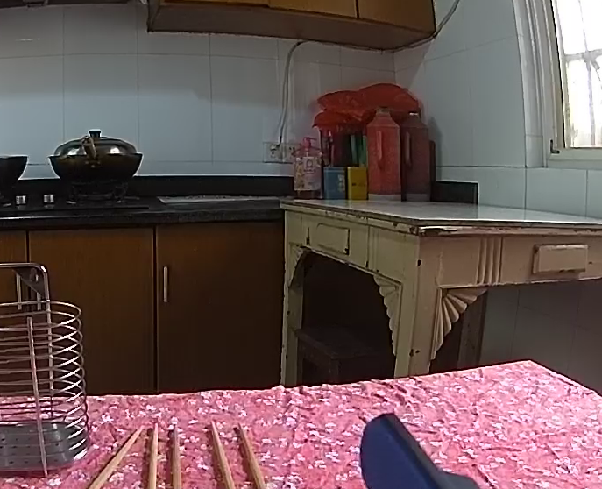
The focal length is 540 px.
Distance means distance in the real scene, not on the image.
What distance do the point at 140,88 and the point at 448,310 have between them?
1.556m

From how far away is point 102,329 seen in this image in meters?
1.516

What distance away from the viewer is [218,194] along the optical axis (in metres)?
2.157

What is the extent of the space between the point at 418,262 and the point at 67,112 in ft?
5.149

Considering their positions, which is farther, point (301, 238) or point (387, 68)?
point (387, 68)

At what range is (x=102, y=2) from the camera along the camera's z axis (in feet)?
6.288

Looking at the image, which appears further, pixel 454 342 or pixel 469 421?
pixel 454 342

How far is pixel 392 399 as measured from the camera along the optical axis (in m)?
0.616

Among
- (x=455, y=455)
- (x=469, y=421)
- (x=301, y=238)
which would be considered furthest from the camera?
(x=301, y=238)

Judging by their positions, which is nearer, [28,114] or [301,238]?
[301,238]

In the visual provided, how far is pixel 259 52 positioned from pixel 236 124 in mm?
338

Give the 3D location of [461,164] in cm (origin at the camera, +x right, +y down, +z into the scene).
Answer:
(64.2, -30.9, 204.2)

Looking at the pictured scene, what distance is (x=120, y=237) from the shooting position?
1.504 metres

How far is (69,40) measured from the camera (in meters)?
1.888

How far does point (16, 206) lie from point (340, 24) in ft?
4.544

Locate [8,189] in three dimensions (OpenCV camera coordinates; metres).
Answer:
(-0.947, -0.193, 1.577)

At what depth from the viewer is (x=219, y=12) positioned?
6.032 ft

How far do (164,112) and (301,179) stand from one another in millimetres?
612

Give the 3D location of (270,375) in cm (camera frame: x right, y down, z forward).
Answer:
(-9.2, 42.7, 174.2)

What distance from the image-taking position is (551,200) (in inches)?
63.13

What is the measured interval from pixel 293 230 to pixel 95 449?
1.163 meters

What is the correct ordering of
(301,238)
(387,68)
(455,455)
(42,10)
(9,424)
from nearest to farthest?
(9,424), (455,455), (301,238), (42,10), (387,68)

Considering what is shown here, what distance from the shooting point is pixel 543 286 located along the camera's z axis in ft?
5.379
